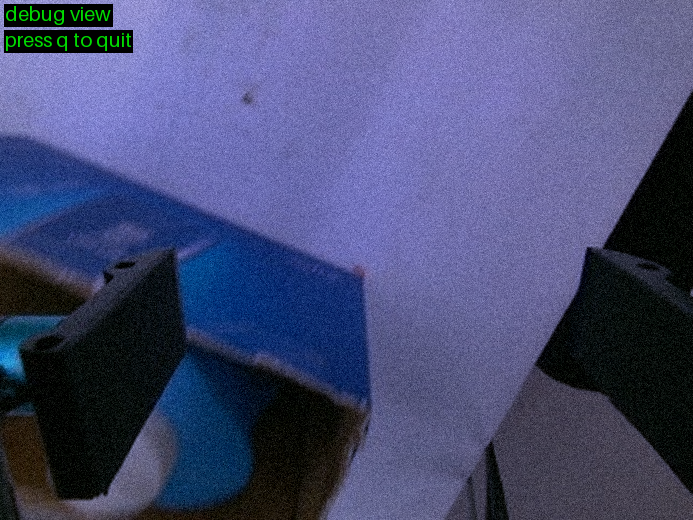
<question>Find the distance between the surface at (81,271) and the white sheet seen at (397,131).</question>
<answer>0.205 meters</answer>
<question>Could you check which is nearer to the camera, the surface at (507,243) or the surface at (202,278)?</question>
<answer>the surface at (202,278)</answer>
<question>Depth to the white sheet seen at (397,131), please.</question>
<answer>0.301 meters</answer>
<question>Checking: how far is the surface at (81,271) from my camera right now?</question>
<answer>0.167 meters</answer>
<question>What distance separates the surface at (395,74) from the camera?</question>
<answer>0.293 meters</answer>
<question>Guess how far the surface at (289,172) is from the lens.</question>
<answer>0.307 meters</answer>
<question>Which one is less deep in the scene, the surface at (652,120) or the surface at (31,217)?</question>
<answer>the surface at (31,217)</answer>
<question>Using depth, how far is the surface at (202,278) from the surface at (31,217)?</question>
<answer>0.073 meters</answer>
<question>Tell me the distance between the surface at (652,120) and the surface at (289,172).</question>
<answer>0.234 meters</answer>
